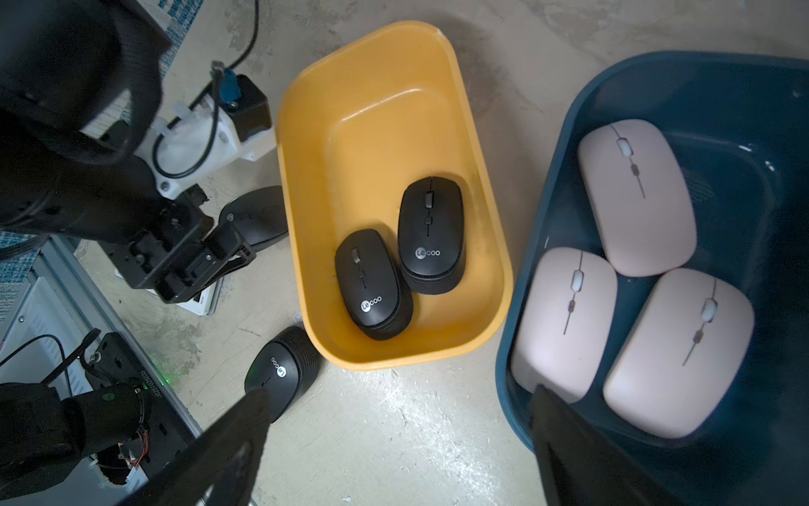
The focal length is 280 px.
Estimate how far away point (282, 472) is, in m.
0.297
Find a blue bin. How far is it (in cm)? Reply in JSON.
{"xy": [726, 106], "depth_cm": 18.9}
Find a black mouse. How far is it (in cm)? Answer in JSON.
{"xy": [375, 290], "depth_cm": 25.0}
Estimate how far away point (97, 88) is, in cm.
12.7
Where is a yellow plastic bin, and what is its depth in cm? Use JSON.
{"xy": [375, 127], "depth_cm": 30.3}
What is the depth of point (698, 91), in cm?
19.0
